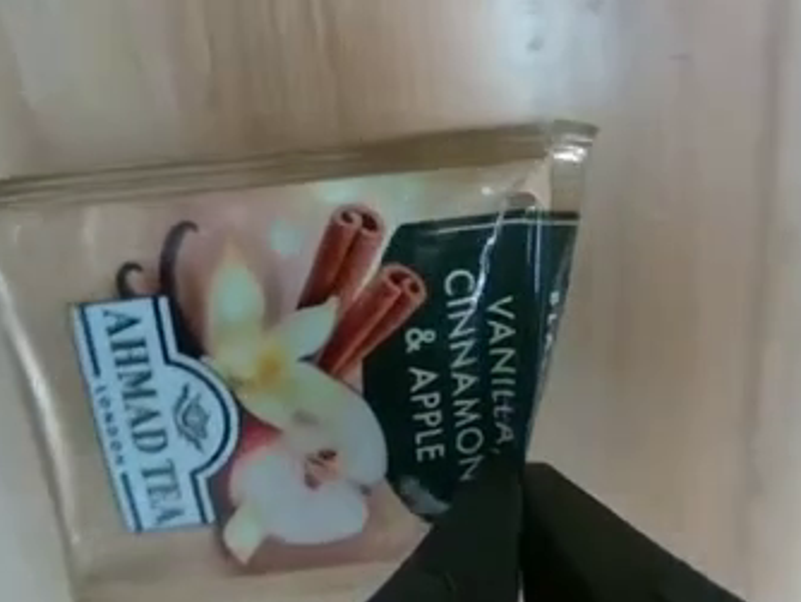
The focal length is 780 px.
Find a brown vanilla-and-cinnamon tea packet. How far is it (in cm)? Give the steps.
Location: (281, 312)
Opposite edges: (33, 403), (548, 348)
Size in the image = sqrt((548 - 33)^2 + (403 - 348)^2) = 518 px
Physical size ≈ 6.7 cm
Depth = focal length * physical size / size in the image = 780 * 6.7 / 518 = 10.1 cm
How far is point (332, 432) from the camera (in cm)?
10.4
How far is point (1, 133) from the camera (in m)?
0.091
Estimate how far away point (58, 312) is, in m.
0.095
